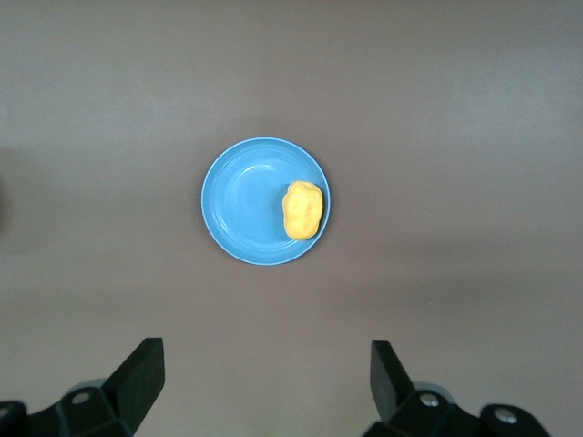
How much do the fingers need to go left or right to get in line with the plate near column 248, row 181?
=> Left 5.8 centimeters
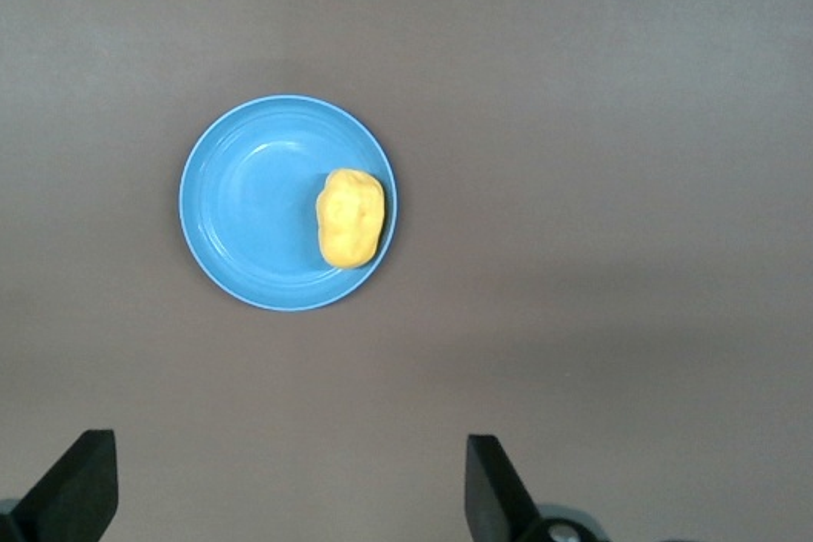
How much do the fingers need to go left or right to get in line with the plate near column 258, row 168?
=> Left 5.8 centimeters
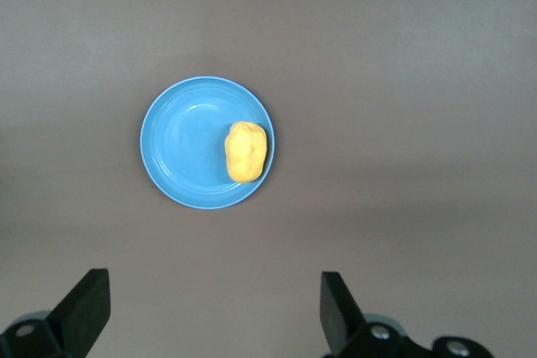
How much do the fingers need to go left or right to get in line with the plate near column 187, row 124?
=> Left 6.9 centimeters
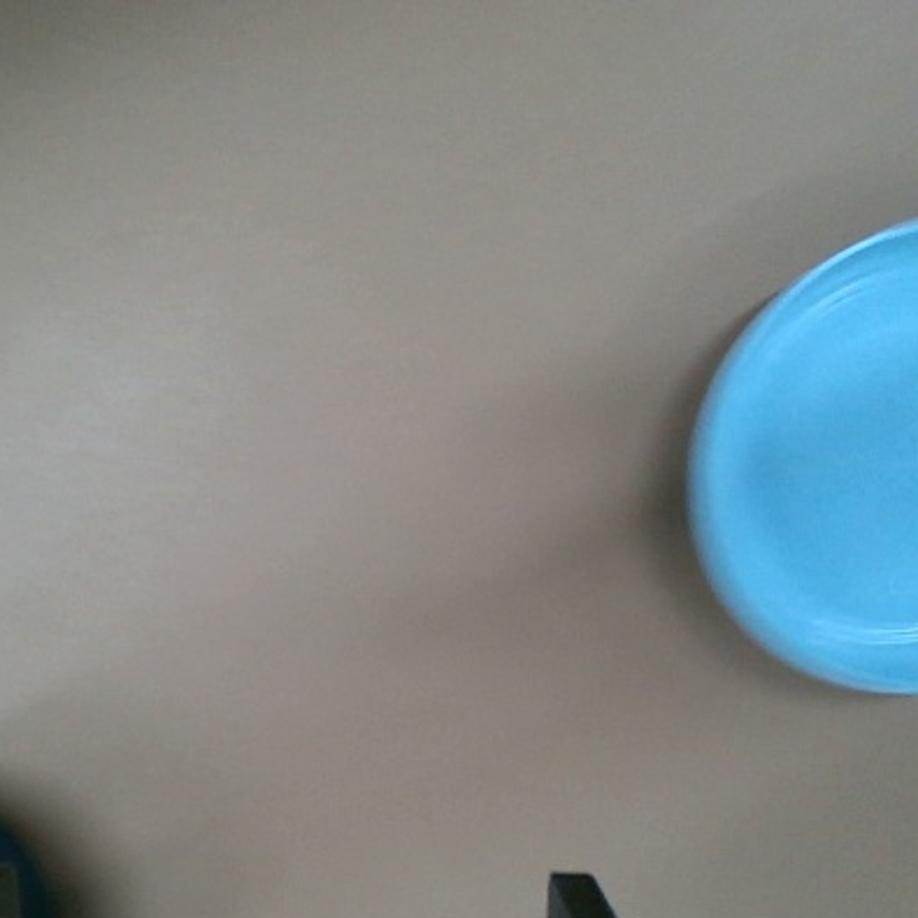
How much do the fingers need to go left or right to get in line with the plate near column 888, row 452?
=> Right 25.2 centimeters
